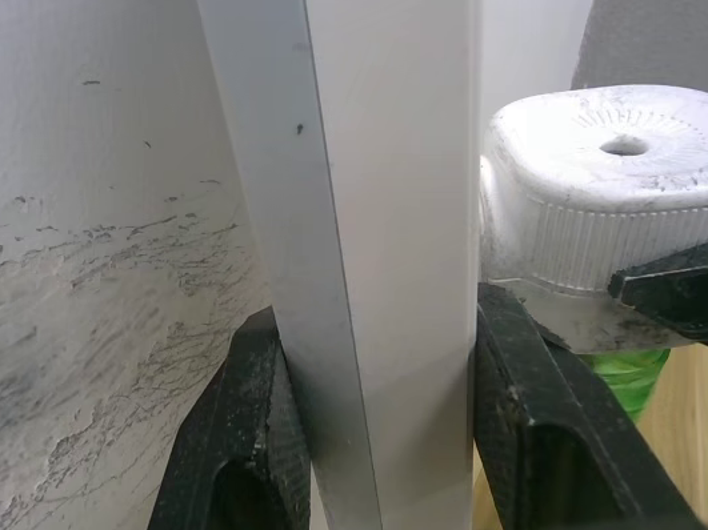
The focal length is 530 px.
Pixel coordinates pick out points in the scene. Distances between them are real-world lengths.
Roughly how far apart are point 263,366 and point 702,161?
0.089 meters

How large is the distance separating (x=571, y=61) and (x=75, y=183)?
0.593 m

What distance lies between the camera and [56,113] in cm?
8.2

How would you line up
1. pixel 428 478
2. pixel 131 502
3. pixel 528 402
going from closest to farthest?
pixel 528 402
pixel 428 478
pixel 131 502

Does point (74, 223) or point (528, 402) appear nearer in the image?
point (528, 402)

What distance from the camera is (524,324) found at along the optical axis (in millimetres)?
75

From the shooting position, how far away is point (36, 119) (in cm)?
8.0

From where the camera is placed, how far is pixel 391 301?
0.216 feet

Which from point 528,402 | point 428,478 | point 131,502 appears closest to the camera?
point 528,402

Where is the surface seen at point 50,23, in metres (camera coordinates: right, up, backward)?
(-0.046, 0.037, -0.077)

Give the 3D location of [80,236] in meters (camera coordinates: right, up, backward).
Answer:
(-0.049, 0.005, -0.092)

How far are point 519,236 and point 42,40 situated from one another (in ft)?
0.294

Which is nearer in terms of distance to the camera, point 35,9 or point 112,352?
point 35,9

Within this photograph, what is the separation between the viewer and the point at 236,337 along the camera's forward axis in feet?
0.269

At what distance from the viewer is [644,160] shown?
0.103 meters

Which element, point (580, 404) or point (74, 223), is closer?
point (580, 404)

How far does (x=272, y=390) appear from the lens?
0.068 metres

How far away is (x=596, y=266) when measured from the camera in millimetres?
101

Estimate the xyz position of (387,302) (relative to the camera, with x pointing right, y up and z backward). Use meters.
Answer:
(0.004, -0.005, -0.066)

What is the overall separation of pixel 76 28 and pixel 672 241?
108 millimetres

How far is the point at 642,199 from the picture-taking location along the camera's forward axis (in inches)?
3.70

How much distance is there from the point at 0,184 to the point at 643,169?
0.366 feet

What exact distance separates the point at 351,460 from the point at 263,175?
47 mm
